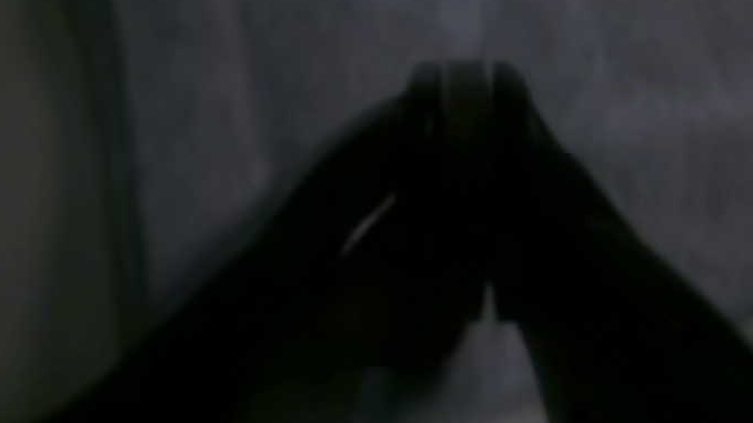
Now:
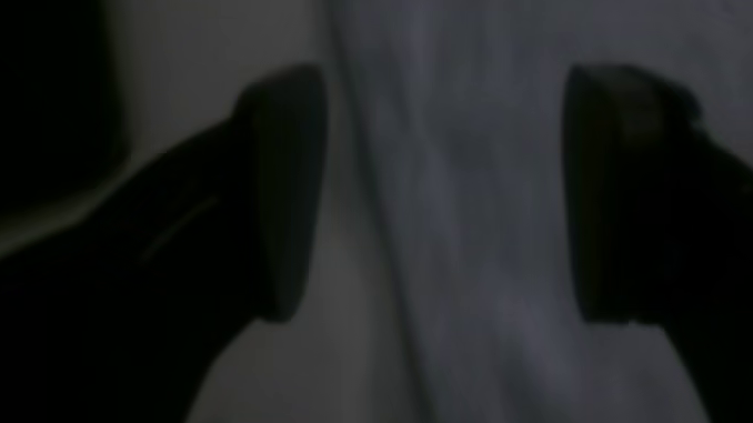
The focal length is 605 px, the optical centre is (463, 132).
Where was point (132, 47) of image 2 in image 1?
out of view
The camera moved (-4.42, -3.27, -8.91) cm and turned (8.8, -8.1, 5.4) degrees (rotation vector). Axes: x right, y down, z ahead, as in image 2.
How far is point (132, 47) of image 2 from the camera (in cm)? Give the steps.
Match in image 1: out of view, so can't triangulate
Depth by eye ≈ 20.8 cm
